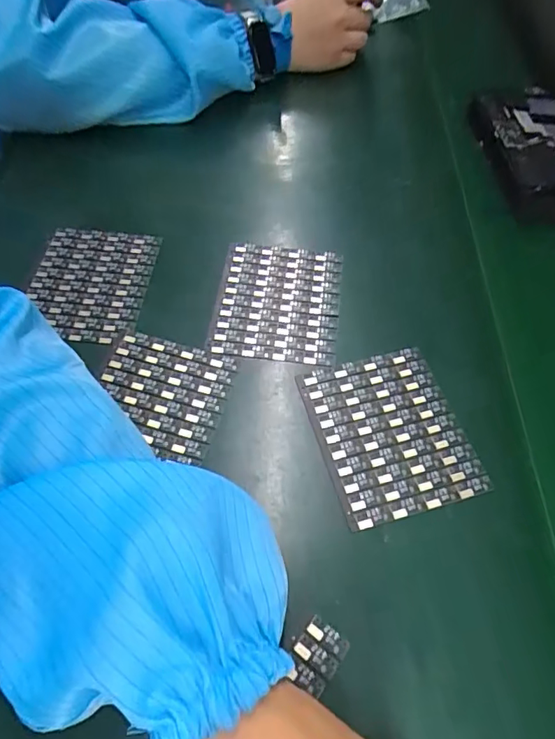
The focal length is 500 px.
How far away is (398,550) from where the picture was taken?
0.26 meters

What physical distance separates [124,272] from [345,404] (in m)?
0.19

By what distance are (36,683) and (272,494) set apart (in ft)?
0.46

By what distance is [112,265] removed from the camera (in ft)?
1.20

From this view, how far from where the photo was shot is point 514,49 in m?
0.76

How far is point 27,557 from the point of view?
18.3 centimetres

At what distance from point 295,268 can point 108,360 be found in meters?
0.15

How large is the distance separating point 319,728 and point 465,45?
2.688ft

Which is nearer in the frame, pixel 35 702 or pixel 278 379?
pixel 35 702

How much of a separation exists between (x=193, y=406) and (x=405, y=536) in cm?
14.2

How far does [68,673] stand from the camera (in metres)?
0.15

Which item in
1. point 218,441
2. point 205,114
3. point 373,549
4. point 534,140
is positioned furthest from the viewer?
point 205,114

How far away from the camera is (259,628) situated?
0.19m

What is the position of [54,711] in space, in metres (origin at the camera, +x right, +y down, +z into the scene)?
(-0.072, 0.110, 0.160)

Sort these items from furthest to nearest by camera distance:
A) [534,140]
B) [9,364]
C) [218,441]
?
[534,140] > [218,441] > [9,364]

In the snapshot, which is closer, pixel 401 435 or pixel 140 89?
pixel 401 435

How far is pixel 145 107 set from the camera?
0.48 meters

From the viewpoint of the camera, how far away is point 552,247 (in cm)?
42.6

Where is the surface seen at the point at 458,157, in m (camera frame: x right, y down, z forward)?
(0.166, -0.195, 0.455)

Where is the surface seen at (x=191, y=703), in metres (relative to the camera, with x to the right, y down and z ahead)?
(-0.027, 0.106, 0.157)

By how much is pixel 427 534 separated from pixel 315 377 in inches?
4.40

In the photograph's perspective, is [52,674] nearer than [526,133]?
Yes

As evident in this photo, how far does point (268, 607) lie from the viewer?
20.2 centimetres
